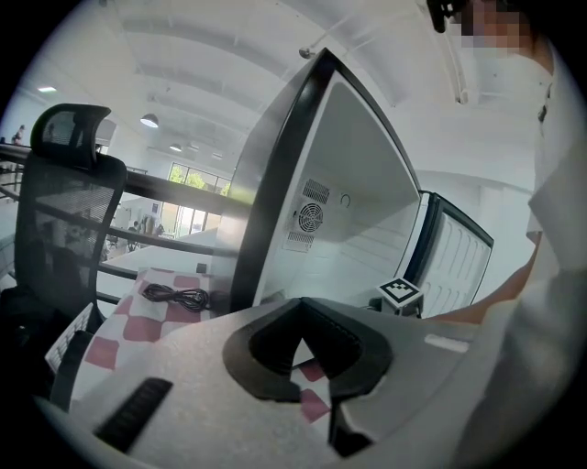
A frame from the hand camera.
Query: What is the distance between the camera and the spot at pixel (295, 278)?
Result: Roughly 16.8 inches
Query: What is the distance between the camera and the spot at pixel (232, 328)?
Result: Roughly 2.5 inches
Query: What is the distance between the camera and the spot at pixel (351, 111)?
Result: Roughly 5.2 inches
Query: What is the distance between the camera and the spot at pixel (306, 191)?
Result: Roughly 14.1 inches
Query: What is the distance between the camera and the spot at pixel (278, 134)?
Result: Roughly 3.6 inches
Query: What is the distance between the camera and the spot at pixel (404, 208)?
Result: Roughly 13.0 inches
